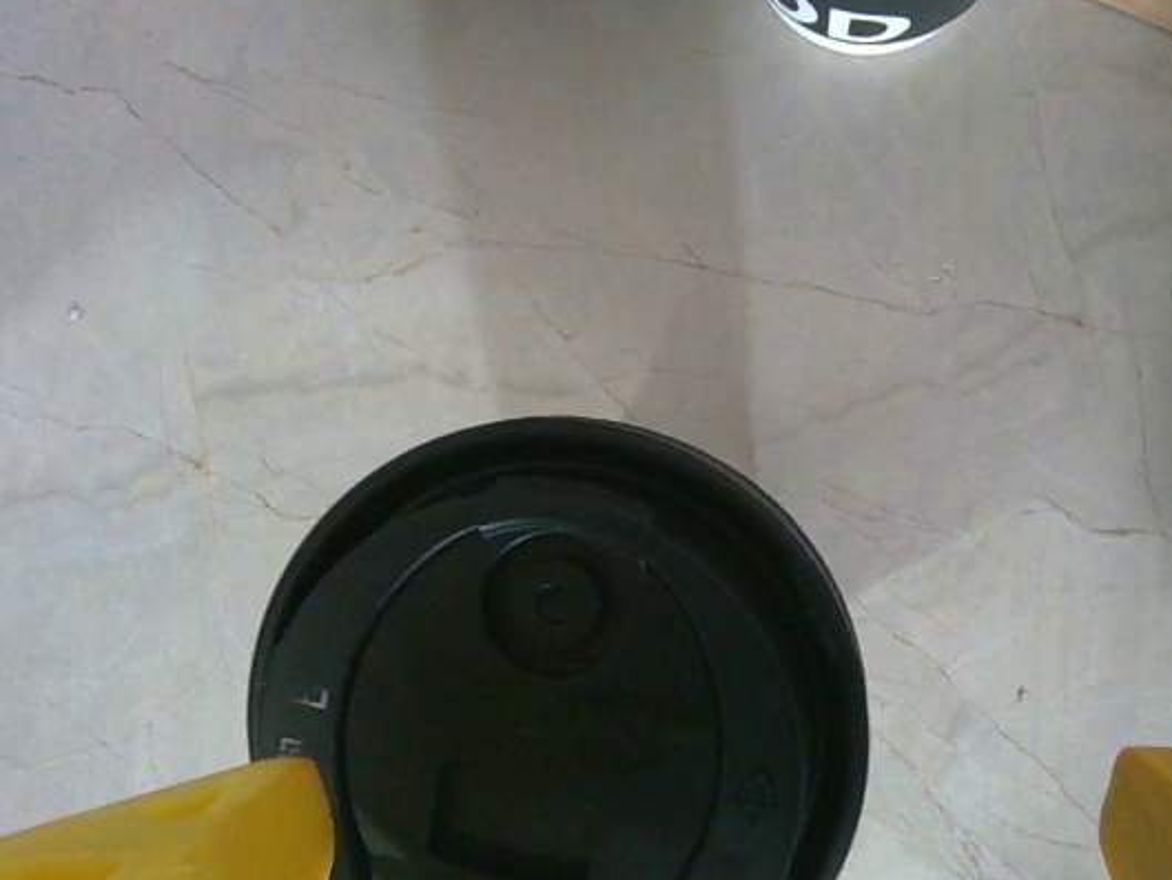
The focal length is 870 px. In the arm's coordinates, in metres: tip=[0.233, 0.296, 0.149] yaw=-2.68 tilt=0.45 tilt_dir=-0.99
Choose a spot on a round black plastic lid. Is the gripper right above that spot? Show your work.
Round black plastic lid: at (559, 659)
Spot straight below the gripper: (720, 745)
Offset right in the picture: about -0.021 m
Offset up in the picture: about 0.011 m
Picture right, in the arm's axes = (cos(yaw), sin(yaw)) = (cos(-2.68), sin(-2.68)) = (-0.895, -0.445)
Picture up, in the arm's axes = (-sin(yaw), cos(yaw)) = (0.445, -0.895)
Move = offset right * picture right + offset up * picture up = -0.021 * (-0.895, -0.445) + 0.011 * (0.445, -0.895) = (0.024, 0.000) m
Goal = tip + move = (0.233, 0.296) + (0.024, 0.000) = (0.257, 0.296) m
Distance to move = sqrt(0.024^2 + 0.000^2) = 0.024 m
Lined up (within 0.02 m)? 0.024 >= 0.02, so no
